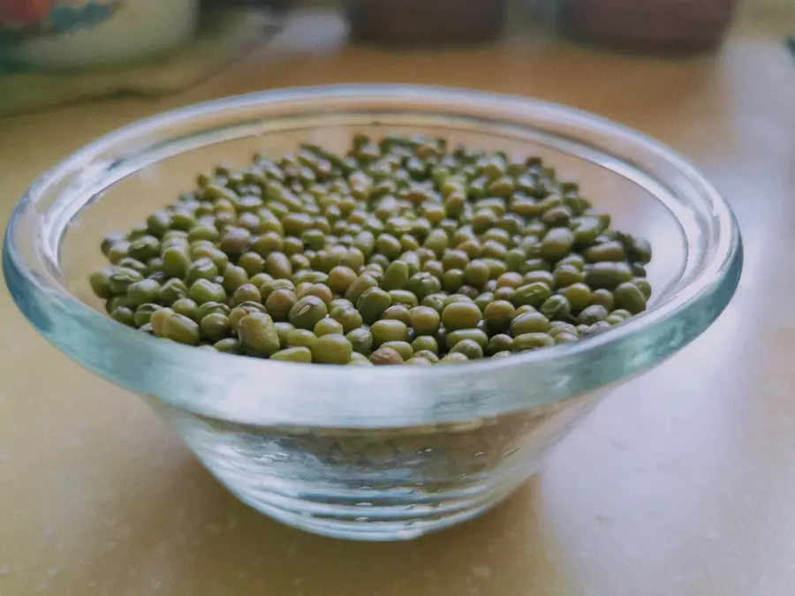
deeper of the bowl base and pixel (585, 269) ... pixel (585, 269)
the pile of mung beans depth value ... 19.0 cm
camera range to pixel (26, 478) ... 17.8 cm
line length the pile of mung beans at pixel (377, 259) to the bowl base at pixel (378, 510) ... 4.4 cm
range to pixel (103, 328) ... 14.7 cm
